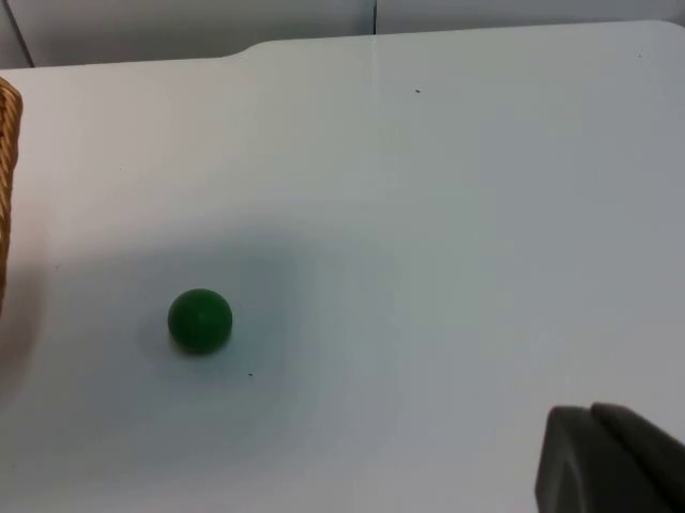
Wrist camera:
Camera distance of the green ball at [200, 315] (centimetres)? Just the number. 44
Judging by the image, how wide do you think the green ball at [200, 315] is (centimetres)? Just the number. 4
